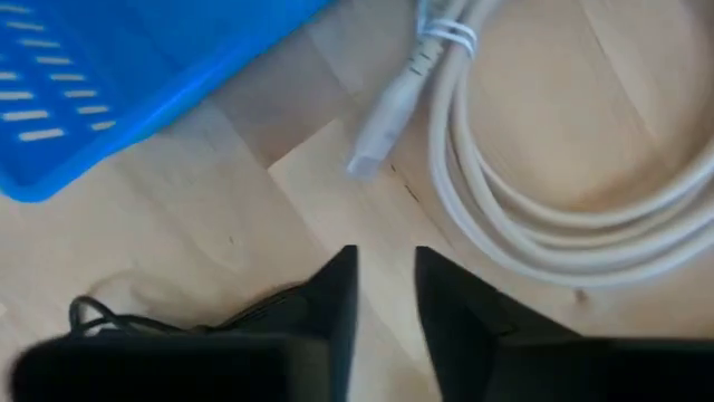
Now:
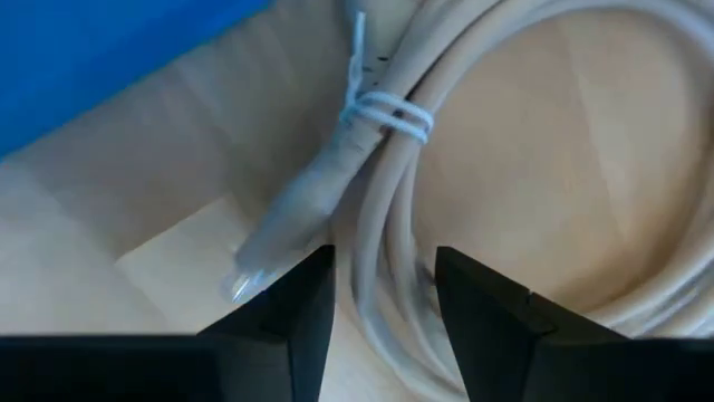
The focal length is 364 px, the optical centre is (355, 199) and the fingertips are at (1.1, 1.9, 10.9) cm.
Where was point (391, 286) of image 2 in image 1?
[458, 170]
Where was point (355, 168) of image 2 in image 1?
[426, 73]
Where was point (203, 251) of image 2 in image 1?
[323, 161]
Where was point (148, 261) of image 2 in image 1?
[288, 170]
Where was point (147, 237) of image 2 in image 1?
[288, 149]
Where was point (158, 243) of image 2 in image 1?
[295, 156]
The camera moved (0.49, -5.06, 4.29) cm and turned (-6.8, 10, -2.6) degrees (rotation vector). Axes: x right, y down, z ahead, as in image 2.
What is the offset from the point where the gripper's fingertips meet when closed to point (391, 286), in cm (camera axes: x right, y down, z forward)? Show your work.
In image 1: (458, 170)
Lens distortion: small
Without the rotation = (458, 170) rotated by (6.8, -10, 2.6) degrees = (395, 131)
Disparity in y = 131 - 286 = -155 px
Pixels from centre = 131 - 199 = -68 px
Depth = (focal length · move down - pixels from centre · move ahead) / disparity = (364 · (-5.06) - (-68) · 4.29) / (-155) = (-1841.84 - (-291.72)) / (-155) = -1550.12 / (-155) = 10.0 cm
Right of the camera = (x - centre x) · depth / focal length = (391 - 355) · 10.0 / 364 = 1.0 cm
Down from the camera = (y - centre y) · depth / focal length = (286 - 199) · 10.0 / 364 = 2.4 cm
From the fingertips = (right, down, depth) - fingertips = (1.0, 2.4, 10.0) - (1.1, 1.9, 10.9) = (-0.1, 0.5, -0.9) cm
Between the fingers? yes
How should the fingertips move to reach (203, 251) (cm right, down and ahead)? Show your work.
In image 1: (323, 161)
Lens distortion: small
Without the rotation = (323, 161) rotated by (6.8, -10, 2.6) degrees = (259, 112)
Disparity in y = 112 - 251 = -139 px
Pixels from centre = 112 - 199 = -87 px
Depth = (focal length · move down - pixels from centre · move ahead) / disparity = (364 · (-5.06) - (-87) · 4.29) / (-139) = (-1841.84 - (-373.23)) / (-139) = -1468.61 / (-139) = 10.6 cm
Right of the camera = (x - centre x) · depth / focal length = (203 - 355) · 10.6 / 364 = -4.4 cm
Down from the camera = (y - centre y) · depth / focal length = (251 - 199) · 10.6 / 364 = 1.5 cm
From the fingertips = (right, down, depth) - fingertips = (-4.4, 1.5, 10.6) - (1.1, 1.9, 10.9) = (-5.5, -0.4, -0.3) cm
Between the fingers? no
